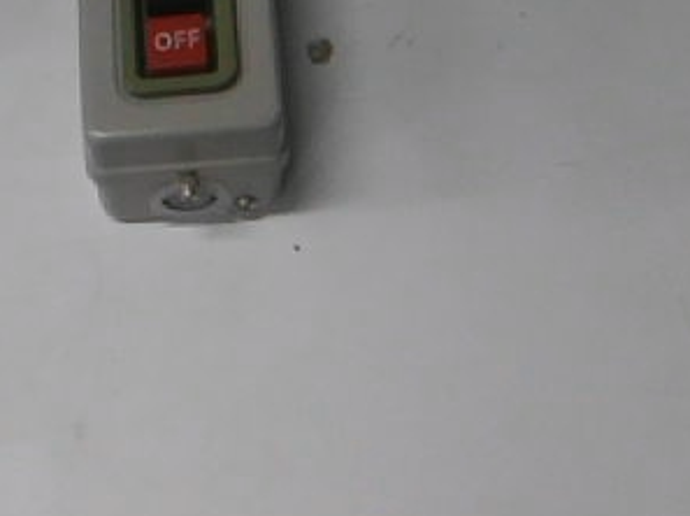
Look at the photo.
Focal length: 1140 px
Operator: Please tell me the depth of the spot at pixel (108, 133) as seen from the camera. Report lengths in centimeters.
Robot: About 31.6 centimeters.
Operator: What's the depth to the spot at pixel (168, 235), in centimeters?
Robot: About 35.8 centimeters.
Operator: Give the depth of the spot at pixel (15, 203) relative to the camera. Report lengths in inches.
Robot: About 14.1 inches.
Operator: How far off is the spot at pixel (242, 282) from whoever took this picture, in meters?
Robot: About 0.353 meters.
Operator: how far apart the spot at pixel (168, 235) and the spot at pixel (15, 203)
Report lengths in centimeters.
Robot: About 5.1 centimeters.
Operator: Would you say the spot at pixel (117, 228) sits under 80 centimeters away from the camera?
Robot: Yes.
